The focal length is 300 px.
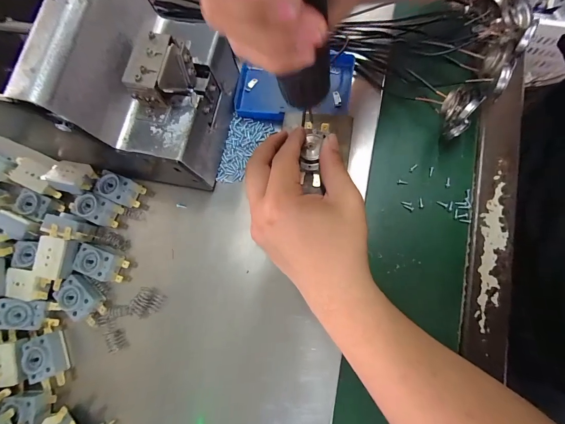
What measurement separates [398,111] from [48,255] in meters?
0.36

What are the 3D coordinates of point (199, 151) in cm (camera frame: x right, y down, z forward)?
(-7.0, -5.1, 25.0)

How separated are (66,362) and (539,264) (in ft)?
1.42

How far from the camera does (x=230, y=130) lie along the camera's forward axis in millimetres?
304

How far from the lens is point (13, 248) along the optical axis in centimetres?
29.5

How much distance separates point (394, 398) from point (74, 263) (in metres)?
0.30

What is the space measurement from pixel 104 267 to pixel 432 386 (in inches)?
11.36

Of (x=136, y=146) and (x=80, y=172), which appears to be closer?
(x=136, y=146)

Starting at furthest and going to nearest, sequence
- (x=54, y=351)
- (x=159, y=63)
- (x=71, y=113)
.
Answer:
(x=54, y=351) > (x=159, y=63) > (x=71, y=113)

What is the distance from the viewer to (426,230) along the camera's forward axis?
28.7 cm

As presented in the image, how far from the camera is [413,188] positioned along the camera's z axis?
0.29 m

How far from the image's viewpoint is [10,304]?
0.888ft

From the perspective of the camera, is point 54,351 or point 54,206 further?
point 54,206

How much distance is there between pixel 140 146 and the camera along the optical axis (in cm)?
22.8

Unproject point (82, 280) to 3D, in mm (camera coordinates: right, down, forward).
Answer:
(-191, 66, 283)

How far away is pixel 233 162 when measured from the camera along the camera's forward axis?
0.30m

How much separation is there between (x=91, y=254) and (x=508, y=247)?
39.0 centimetres

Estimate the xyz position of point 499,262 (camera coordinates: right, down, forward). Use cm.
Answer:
(20.0, 4.6, 27.2)

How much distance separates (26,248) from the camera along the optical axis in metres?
0.29

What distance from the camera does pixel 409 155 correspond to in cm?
30.0

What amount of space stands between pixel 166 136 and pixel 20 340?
242 mm

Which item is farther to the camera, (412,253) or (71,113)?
(412,253)

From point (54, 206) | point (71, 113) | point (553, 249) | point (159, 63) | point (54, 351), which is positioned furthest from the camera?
point (54, 206)
